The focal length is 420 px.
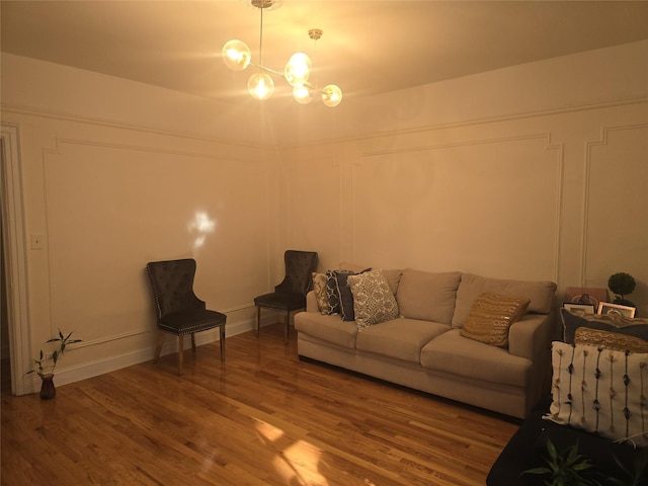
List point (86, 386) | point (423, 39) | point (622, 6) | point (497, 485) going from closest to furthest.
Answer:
point (497, 485), point (622, 6), point (423, 39), point (86, 386)

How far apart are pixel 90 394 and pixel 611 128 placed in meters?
4.67

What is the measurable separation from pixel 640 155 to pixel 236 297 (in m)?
4.17

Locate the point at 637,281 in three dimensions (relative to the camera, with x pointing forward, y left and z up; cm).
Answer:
(323, -240, -30)

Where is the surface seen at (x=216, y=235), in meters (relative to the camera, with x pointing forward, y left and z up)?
(4.83, 1.23, 0.09)

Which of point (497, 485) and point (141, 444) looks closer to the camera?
point (497, 485)

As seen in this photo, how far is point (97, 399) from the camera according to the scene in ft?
11.0

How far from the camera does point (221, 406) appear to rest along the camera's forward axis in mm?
3244

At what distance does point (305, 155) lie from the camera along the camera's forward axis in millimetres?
5219

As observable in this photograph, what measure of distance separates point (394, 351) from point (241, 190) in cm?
275

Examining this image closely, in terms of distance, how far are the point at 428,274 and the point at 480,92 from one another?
5.74ft

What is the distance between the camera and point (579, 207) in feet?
11.4

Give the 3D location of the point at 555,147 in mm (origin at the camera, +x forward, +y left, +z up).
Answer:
(3541, -1940, 802)

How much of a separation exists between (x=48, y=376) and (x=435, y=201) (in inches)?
147

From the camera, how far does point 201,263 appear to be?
4688 mm

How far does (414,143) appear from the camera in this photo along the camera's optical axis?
4.30 meters

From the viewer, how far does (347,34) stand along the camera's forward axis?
9.73 feet

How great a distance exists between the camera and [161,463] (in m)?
2.52

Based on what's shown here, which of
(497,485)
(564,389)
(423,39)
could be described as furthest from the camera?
(423,39)

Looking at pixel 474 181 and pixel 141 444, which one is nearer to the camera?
pixel 141 444

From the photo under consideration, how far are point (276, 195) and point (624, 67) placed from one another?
3785 mm

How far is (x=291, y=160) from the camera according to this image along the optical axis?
537 cm
